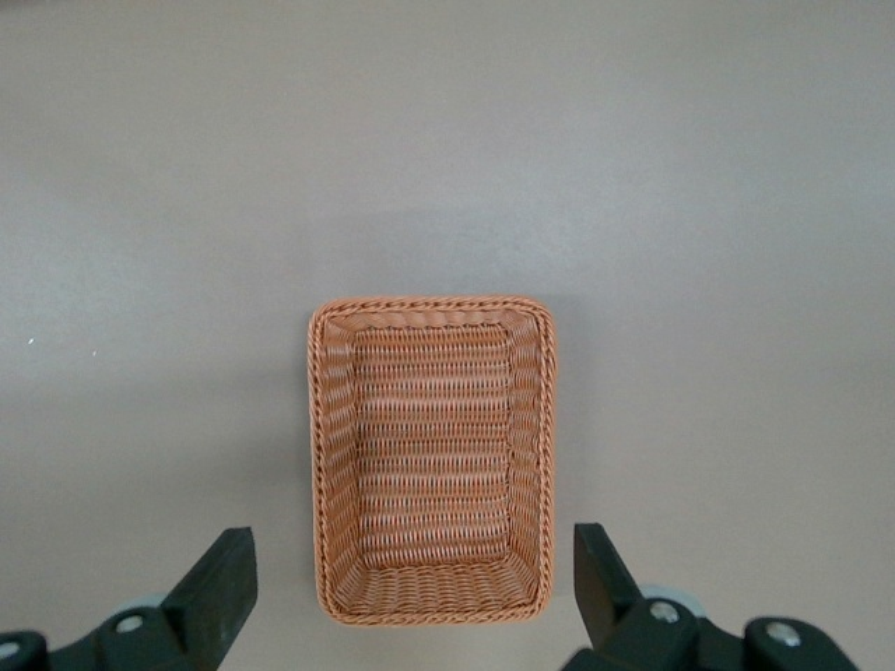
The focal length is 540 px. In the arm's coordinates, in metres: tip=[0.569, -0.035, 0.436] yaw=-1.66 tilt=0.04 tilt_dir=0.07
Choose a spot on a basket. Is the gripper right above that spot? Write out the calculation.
Basket: pixel (431, 462)
Where the gripper would land: (439, 363)
Offset right in the image ≈ -0.010 m
Offset up in the image ≈ -0.109 m
Image right, in the arm's axes = (cos(yaw), sin(yaw)) = (cos(-1.66), sin(-1.66)) = (-0.089, -0.996)
Image up, in the arm's axes = (-sin(yaw), cos(yaw)) = (0.996, -0.089)
Move = offset right · image right + offset up · image up = -0.010 · (-0.089, -0.996) + (-0.109) · (0.996, -0.089) = (-0.108, 0.020) m
Goal = tip + move = (0.569, -0.035) + (-0.108, 0.020) = (0.461, -0.015) m
Length of the move = √((-0.108)² + 0.020²) = 0.110 m
Lined up (within 0.02 m)? 0.110 ≥ 0.02, so no
